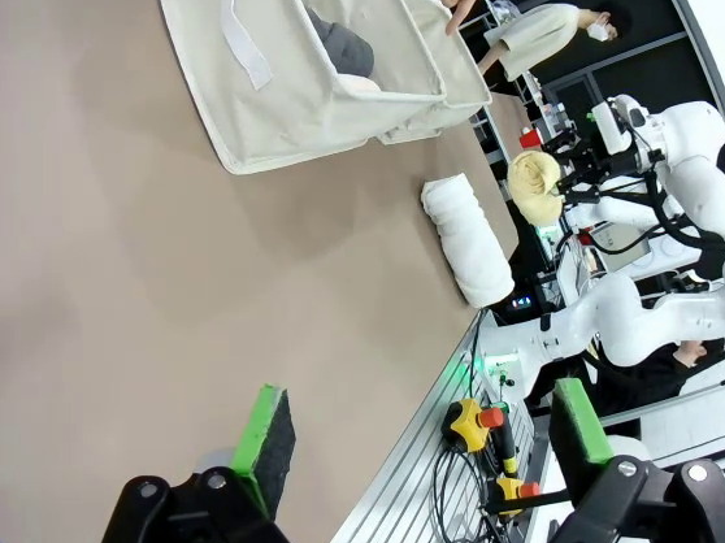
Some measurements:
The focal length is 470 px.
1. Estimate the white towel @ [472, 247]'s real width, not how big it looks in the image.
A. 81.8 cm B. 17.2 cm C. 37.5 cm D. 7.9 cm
D
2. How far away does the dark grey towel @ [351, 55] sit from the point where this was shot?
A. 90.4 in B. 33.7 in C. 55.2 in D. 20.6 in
D
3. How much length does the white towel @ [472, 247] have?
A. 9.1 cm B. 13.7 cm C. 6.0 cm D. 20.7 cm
D
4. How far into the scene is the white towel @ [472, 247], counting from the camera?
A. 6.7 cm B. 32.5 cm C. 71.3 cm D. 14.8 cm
C
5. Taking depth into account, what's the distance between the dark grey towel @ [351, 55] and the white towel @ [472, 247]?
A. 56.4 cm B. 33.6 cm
B
